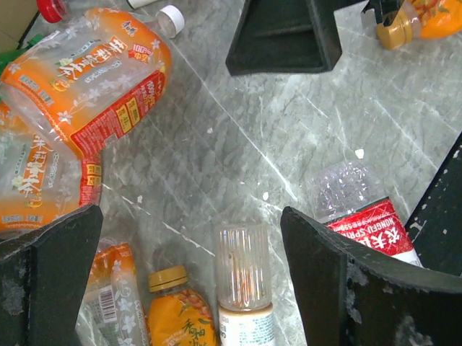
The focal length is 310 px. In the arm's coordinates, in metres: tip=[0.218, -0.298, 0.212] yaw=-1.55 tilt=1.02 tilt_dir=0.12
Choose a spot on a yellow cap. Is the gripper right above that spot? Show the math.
Yellow cap: at (166, 279)
Spot straight below the gripper: (226, 213)
Error right in the picture ~ -0.055 m
Error up in the picture ~ -0.066 m
Picture right, in the arm's axes = (cos(yaw), sin(yaw)) = (cos(-1.55), sin(-1.55)) = (0.021, -1.000)
Picture up, in the arm's axes = (-sin(yaw), cos(yaw)) = (1.000, 0.021)
Move = error right * picture right + error up * picture up = -0.055 * (0.021, -1.000) + (-0.066) * (1.000, 0.021) = (-0.067, 0.054) m
Goal = tip + move = (0.218, -0.298) + (-0.067, 0.054) = (0.151, -0.244) m
Length of the move = sqrt((-0.067)**2 + 0.054**2) = 0.086 m
Lined up (within 0.02 m)? 0.086 >= 0.02, so no
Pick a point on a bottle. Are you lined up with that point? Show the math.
Bottle: at (242, 254)
Spot straight below the gripper: (226, 213)
Error right in the picture ~ 0.020 m
Error up in the picture ~ -0.037 m
Picture right, in the arm's axes = (cos(yaw), sin(yaw)) = (cos(-1.55), sin(-1.55)) = (0.021, -1.000)
Picture up, in the arm's axes = (-sin(yaw), cos(yaw)) = (1.000, 0.021)
Move = error right * picture right + error up * picture up = 0.020 * (0.021, -1.000) + (-0.037) * (1.000, 0.021) = (-0.037, -0.021) m
Goal = tip + move = (0.218, -0.298) + (-0.037, -0.021) = (0.181, -0.319) m
Length of the move = sqrt((-0.037)**2 + (-0.021)**2) = 0.043 m
Lined up (within 0.02 m)? 0.043 >= 0.02, so no
